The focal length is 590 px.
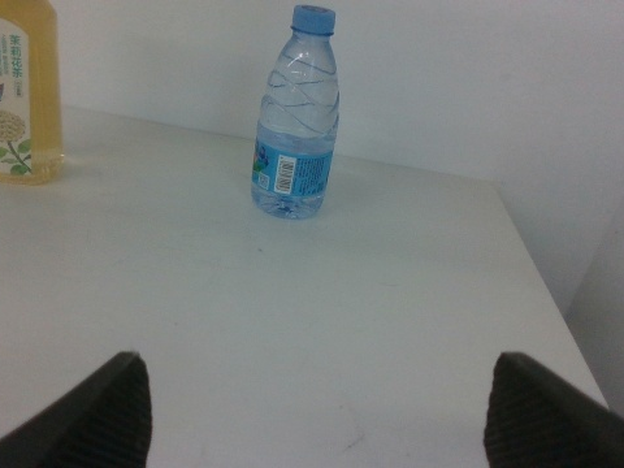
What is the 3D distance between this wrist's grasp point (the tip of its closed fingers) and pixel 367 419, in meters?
0.212

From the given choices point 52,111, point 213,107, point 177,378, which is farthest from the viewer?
point 213,107

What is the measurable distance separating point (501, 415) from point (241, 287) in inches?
11.97

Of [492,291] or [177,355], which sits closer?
[177,355]

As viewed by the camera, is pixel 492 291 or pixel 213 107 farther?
pixel 213 107

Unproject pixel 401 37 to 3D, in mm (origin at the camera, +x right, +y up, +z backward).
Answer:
(87, 194, -584)

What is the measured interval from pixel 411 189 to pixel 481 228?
0.086 metres

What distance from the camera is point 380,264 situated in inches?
18.38

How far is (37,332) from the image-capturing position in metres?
0.332

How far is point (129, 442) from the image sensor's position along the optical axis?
0.102 metres

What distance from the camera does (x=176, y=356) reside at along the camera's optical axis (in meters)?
0.334

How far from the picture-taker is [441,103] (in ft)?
2.029

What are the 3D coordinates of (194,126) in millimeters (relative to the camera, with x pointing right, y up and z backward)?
(-128, 117, -635)

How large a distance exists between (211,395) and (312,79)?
9.68 inches

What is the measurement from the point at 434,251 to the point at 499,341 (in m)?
0.115

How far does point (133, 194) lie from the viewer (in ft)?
1.607

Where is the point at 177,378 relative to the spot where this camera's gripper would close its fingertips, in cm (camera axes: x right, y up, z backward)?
(-7.6, -4.8, -20.2)

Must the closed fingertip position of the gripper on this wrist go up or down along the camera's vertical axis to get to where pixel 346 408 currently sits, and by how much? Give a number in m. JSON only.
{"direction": "down", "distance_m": 0.064}

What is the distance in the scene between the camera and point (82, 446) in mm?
83

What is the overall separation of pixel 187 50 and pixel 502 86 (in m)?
0.322

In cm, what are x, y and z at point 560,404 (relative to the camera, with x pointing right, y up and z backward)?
(3.9, -2.7, -9.4)

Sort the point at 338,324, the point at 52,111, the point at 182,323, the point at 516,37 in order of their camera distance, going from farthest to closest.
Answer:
the point at 516,37
the point at 52,111
the point at 338,324
the point at 182,323

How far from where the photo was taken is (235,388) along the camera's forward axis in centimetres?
32.1

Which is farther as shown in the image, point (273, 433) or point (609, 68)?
point (609, 68)

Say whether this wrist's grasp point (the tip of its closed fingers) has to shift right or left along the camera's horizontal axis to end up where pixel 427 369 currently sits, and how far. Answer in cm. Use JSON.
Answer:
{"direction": "right", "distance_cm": 6.8}

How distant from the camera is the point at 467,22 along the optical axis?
577 mm

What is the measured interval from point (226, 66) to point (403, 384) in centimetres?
38.9
